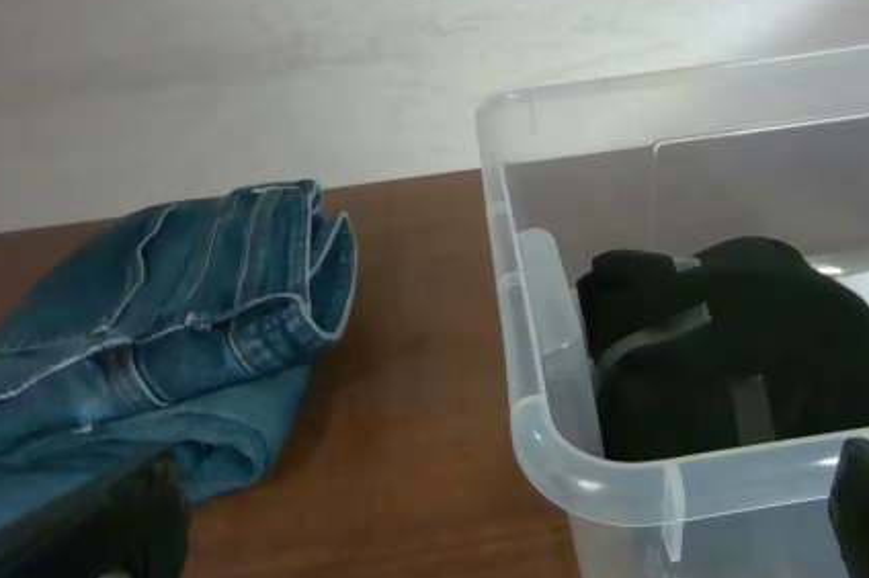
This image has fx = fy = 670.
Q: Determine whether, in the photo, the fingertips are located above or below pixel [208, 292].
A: Below.
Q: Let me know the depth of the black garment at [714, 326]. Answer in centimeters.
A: 28.6 centimetres.
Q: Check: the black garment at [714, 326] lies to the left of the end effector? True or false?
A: False.
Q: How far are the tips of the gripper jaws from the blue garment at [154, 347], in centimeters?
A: 28.0 centimetres.
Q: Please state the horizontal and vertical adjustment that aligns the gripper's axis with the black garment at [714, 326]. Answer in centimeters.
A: 8.6 centimetres right / 8.6 centimetres down.
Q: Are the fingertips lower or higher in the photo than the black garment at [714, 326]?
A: Lower.
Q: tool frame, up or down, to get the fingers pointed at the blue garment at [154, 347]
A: Down.
